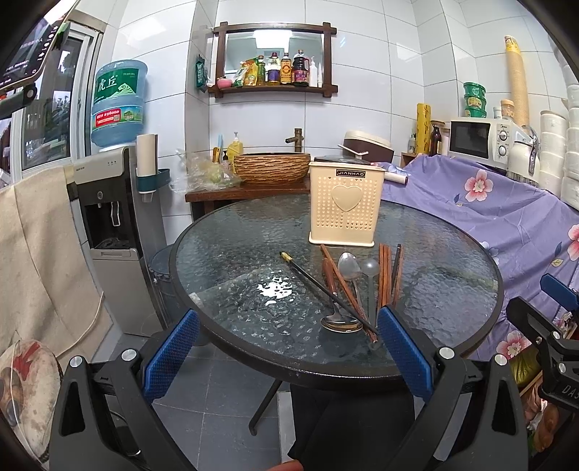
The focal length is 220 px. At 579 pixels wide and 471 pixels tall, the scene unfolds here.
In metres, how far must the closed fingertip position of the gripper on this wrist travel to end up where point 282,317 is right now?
0.141

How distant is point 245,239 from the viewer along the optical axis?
46.8cm

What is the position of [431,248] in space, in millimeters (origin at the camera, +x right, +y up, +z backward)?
(319, -11, -425)

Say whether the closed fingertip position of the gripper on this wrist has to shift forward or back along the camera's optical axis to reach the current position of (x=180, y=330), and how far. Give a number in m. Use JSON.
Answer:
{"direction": "back", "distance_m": 0.044}

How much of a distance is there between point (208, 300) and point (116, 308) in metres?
1.013

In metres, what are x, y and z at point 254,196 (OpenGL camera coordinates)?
(-0.147, 0.205, -0.936)

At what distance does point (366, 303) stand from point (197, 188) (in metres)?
0.893

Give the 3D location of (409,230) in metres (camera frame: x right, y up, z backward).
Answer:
(0.319, 0.036, -0.528)

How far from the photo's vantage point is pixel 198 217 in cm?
102.5

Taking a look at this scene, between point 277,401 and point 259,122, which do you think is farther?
point 259,122

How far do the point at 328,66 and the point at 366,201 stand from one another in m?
1.211

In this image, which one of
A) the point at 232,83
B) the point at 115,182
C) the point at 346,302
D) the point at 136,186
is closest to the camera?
the point at 346,302

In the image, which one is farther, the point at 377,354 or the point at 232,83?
the point at 232,83

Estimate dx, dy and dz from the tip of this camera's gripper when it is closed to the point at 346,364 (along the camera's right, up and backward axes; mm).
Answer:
(58, -86, -64)

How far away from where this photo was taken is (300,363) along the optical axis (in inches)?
7.61

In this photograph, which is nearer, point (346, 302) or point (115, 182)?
point (346, 302)

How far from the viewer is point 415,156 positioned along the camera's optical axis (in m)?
1.190

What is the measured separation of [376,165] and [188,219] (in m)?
0.989

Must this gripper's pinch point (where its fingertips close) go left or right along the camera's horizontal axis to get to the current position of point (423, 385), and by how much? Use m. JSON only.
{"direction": "right", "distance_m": 0.048}

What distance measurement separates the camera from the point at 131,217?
2.353 ft

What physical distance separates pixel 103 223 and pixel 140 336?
0.643 meters

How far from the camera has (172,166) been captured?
35.29 inches

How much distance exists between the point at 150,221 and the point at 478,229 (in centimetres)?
137.3

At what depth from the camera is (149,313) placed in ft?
2.909

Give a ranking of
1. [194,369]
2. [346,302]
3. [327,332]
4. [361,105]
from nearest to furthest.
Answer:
[327,332], [346,302], [194,369], [361,105]

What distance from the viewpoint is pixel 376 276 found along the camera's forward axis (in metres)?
0.324

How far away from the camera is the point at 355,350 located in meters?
0.211
